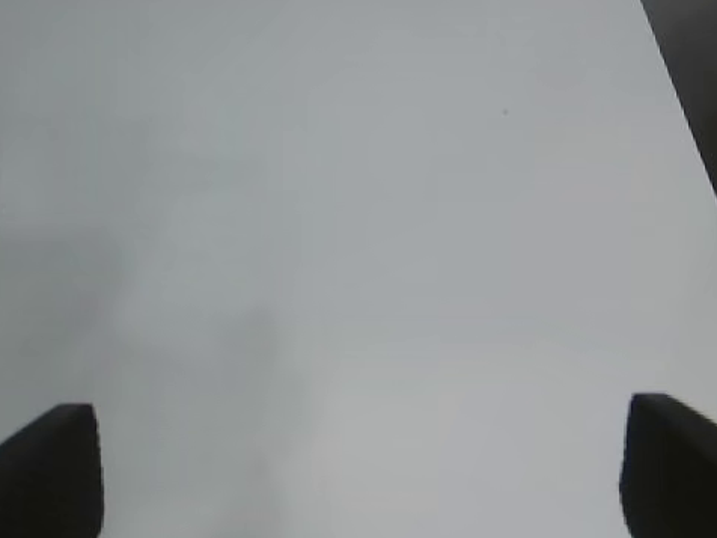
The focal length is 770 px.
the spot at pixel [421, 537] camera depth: 315 millimeters
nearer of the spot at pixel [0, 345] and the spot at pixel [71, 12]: The spot at pixel [0, 345]
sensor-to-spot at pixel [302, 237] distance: 422 millimeters
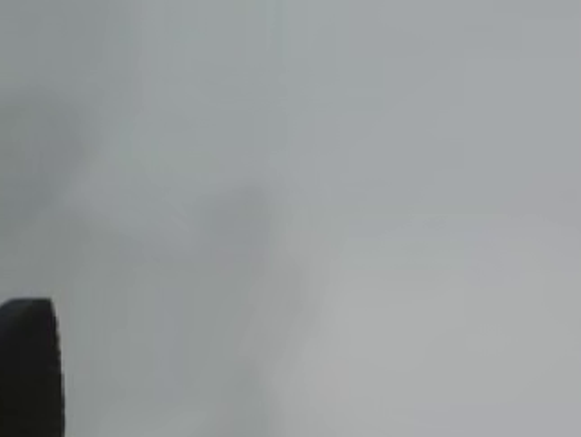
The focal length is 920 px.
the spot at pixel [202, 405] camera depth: 334 millimeters
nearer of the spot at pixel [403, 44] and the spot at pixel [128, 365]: The spot at pixel [128, 365]
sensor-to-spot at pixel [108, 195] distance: 390 millimeters
